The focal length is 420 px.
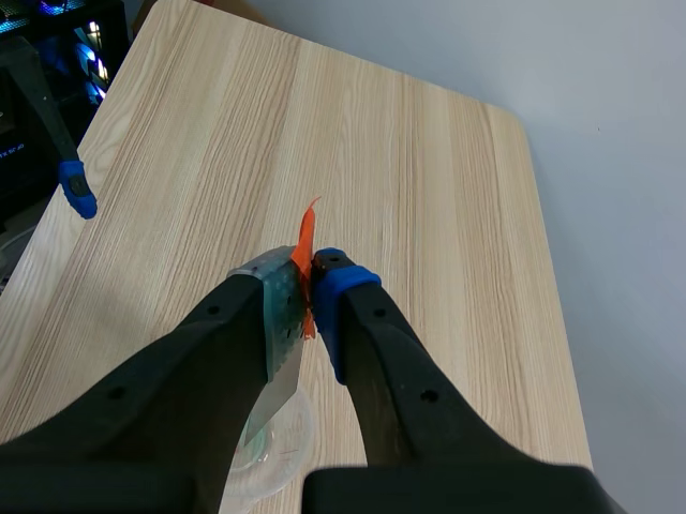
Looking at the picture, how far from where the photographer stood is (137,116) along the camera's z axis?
18.77 inches

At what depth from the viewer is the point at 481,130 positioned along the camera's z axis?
0.671m

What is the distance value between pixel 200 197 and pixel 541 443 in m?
0.457

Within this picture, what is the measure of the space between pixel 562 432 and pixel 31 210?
49.35 inches

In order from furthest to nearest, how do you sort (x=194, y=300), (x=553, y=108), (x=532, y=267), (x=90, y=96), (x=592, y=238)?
(x=90, y=96) > (x=592, y=238) > (x=553, y=108) > (x=532, y=267) > (x=194, y=300)

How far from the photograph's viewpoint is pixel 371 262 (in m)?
0.488

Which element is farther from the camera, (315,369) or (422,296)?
(422,296)

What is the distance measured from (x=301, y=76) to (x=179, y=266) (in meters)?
0.336

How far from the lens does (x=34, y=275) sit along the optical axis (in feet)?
1.203

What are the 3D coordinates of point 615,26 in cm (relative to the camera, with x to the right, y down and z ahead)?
(36.9, -31.7, 57.3)

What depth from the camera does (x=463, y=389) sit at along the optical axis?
451 mm

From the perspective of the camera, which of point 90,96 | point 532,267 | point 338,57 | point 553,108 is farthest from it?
point 90,96

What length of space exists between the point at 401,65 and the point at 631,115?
0.409 metres

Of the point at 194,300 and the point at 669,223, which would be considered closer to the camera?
the point at 194,300

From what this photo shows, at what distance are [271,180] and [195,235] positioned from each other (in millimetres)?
114

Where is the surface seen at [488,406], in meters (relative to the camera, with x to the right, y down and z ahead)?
(0.150, 0.164, 0.451)

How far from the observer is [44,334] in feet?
1.140

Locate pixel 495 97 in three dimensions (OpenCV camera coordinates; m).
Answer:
(0.257, -0.276, 0.733)

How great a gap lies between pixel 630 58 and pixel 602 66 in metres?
0.035

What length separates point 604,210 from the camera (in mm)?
724

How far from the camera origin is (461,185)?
59.6cm

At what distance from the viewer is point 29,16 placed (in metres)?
0.774

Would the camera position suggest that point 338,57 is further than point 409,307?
Yes
